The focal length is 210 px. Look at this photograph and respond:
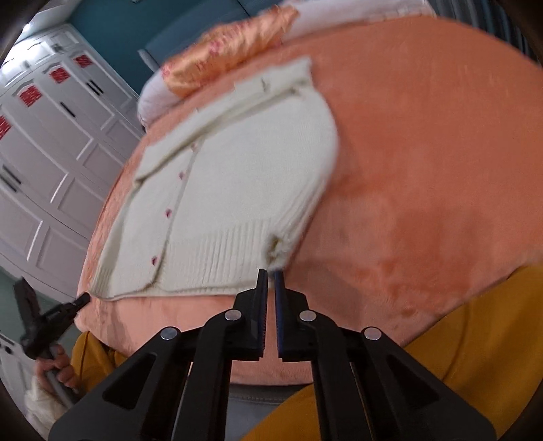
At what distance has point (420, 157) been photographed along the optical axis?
0.486 ft

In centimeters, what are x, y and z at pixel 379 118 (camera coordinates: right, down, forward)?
(12.3, -11.7, 19.5)

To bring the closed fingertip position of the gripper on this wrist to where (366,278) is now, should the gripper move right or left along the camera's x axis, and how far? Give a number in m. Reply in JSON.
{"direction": "right", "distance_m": 0.065}

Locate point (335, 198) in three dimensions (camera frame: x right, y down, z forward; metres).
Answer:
(0.056, -0.020, 0.177)

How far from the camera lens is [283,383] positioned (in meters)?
0.130

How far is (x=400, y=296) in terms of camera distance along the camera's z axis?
0.375ft

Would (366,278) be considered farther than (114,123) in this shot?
No

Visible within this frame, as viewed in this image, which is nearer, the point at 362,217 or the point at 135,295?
the point at 362,217

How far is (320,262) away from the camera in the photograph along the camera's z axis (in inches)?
6.16

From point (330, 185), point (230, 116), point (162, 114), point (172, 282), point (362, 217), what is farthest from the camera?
point (162, 114)

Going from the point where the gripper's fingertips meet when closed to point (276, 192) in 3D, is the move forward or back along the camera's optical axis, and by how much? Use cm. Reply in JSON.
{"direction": "forward", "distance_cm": 7.1}

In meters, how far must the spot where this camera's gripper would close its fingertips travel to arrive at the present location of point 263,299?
0.036

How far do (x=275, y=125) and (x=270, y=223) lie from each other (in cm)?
16.3

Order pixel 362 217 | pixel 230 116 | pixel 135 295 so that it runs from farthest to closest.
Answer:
pixel 230 116, pixel 135 295, pixel 362 217

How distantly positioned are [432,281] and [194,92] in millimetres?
1163

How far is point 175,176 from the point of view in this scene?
351mm

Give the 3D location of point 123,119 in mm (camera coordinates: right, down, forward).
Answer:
(-1372, -947, 1427)

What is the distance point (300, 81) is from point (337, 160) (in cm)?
19.8

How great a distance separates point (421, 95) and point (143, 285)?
17.60 inches

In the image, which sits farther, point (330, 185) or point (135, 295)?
point (135, 295)

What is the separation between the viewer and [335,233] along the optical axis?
0.162 m

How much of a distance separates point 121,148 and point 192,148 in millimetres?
1593

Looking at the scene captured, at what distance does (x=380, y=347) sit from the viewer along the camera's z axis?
0.057 meters

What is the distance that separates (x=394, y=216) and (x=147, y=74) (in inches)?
92.83

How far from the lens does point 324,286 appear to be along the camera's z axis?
0.478 ft

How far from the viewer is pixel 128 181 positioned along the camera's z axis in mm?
618

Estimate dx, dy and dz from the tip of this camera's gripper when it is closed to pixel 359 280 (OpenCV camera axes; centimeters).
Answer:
(6.1, 0.5, 0.5)
